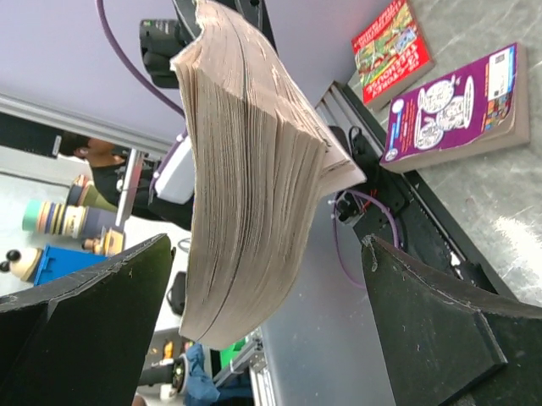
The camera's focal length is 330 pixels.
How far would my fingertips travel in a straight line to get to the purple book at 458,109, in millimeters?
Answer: about 422 millimeters
